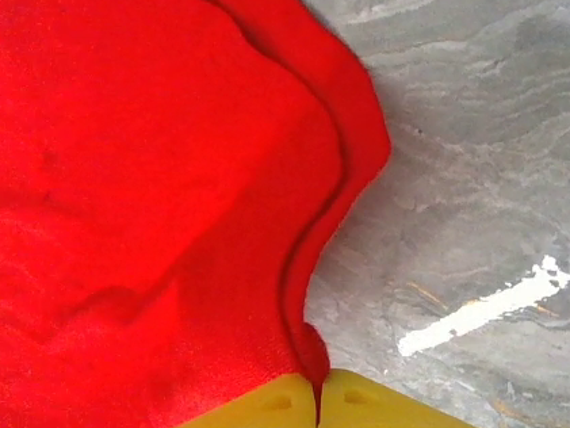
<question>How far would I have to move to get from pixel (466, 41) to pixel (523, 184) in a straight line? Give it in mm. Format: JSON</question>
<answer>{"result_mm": 39}</answer>
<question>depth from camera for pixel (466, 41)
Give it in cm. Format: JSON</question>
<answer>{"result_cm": 12.3}</answer>
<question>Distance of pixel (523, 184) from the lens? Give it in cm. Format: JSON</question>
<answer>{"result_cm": 13.0}</answer>
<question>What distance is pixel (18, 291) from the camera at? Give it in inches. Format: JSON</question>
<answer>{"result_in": 11.3}</answer>
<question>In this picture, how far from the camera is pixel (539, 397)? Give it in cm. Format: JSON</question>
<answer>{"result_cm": 15.4}</answer>
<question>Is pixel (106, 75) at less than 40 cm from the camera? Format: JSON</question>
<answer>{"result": true}</answer>
